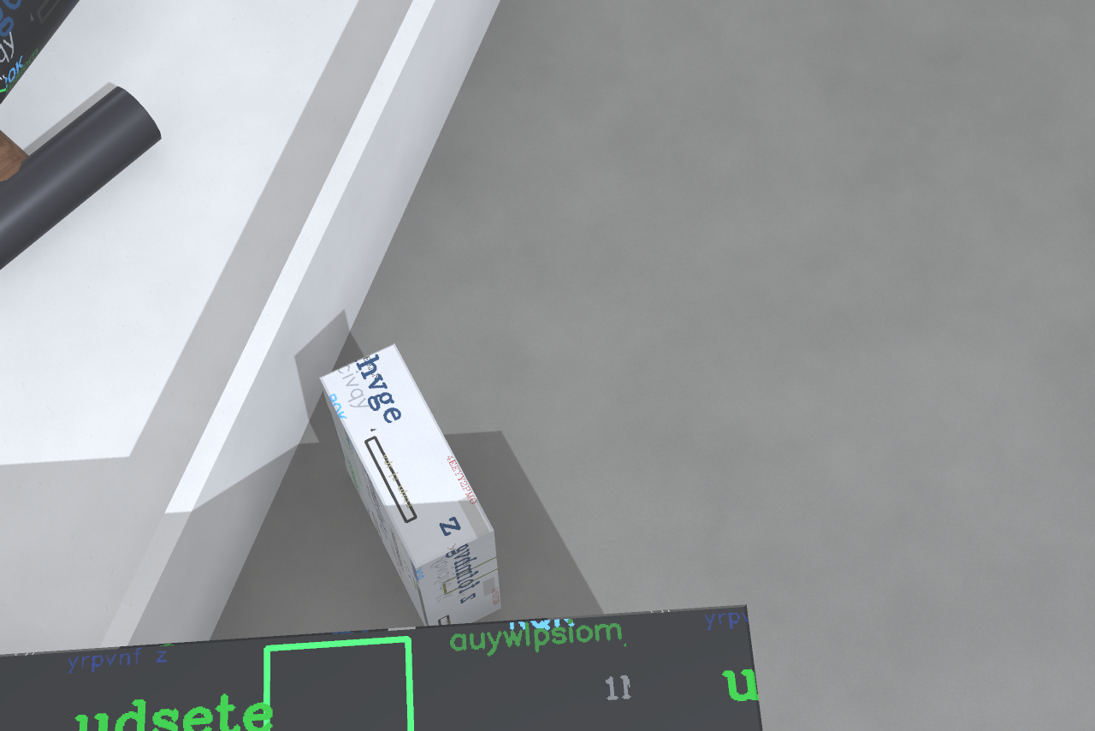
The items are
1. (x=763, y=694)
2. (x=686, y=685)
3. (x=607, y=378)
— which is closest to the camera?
(x=686, y=685)

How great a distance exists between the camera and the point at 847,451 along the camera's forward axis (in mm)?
589

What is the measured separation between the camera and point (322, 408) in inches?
23.49

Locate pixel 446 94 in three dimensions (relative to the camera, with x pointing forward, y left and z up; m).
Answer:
(0.643, 0.041, 0.110)

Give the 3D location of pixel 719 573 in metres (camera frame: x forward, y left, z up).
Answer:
(0.568, -0.062, -0.074)

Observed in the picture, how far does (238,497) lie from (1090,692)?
30.1cm

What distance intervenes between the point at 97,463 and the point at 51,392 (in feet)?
0.117

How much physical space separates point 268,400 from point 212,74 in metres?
0.185

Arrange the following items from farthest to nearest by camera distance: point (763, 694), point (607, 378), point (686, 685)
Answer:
point (607, 378) > point (763, 694) > point (686, 685)

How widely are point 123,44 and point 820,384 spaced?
323mm

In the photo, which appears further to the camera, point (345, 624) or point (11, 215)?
point (11, 215)

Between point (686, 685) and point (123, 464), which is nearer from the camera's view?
point (686, 685)

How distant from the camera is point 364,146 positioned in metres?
0.559

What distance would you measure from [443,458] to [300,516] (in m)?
0.101

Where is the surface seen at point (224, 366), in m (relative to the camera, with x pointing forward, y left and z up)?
(0.601, 0.122, 0.000)

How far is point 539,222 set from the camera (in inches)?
24.89

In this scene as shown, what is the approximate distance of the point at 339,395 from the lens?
1.669ft

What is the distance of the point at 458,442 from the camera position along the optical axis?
59.1 cm

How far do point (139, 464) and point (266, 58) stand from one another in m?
0.186

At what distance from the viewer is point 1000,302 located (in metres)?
0.616

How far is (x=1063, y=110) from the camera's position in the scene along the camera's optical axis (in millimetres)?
655

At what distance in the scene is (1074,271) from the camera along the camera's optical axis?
24.50 inches

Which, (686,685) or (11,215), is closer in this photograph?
(686,685)
